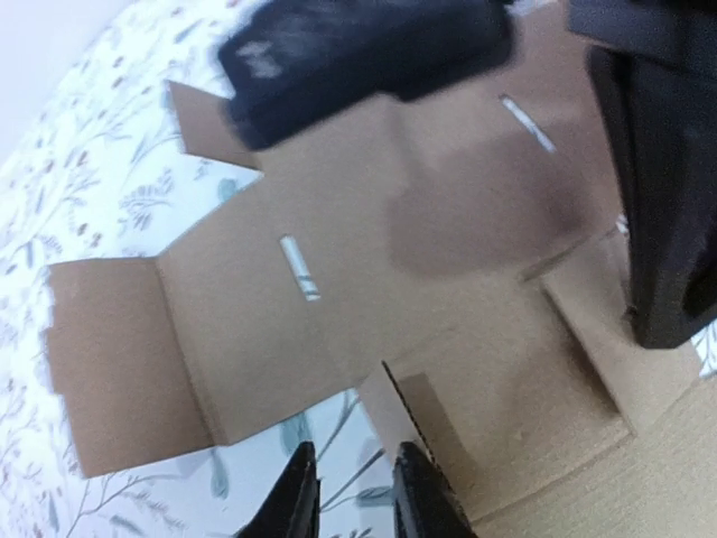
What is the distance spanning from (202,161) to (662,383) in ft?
0.724

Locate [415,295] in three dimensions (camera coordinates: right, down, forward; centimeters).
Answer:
(2.0, 1.1, 12.9)

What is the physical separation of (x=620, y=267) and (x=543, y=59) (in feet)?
0.307

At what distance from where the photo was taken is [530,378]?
108mm

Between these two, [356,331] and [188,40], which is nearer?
[356,331]

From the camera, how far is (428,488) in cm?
6.9

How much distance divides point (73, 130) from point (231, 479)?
12.97 inches

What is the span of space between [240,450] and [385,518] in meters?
0.063

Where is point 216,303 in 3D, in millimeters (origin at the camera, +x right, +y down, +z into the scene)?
(-60, 17, 158)

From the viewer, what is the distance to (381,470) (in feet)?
0.383

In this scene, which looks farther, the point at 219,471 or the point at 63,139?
the point at 63,139

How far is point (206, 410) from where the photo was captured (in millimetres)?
146

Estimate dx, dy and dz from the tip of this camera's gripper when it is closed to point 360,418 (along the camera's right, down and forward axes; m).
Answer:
(0.001, 0.001, 0.031)

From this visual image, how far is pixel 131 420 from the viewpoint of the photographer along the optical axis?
0.125 meters

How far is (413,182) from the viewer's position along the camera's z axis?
0.461 ft

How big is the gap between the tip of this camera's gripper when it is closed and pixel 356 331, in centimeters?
5.0

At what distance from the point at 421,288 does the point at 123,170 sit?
0.676 ft

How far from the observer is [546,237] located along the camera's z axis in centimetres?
11.8

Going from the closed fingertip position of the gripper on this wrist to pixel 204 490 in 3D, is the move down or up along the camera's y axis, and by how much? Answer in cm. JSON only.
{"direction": "down", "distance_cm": 4.6}

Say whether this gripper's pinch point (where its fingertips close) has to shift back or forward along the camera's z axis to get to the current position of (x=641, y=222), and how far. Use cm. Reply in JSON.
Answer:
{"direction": "back", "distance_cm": 2.6}

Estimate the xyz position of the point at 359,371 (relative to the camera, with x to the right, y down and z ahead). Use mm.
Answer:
(1, 38, 129)

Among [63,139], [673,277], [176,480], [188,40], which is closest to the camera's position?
[673,277]

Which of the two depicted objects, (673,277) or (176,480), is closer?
(673,277)

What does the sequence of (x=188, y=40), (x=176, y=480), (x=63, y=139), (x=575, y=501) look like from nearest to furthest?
(x=575, y=501)
(x=176, y=480)
(x=188, y=40)
(x=63, y=139)

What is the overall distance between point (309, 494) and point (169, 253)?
0.143 metres

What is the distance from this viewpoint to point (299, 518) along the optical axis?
0.209ft

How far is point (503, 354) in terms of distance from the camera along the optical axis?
0.372 feet
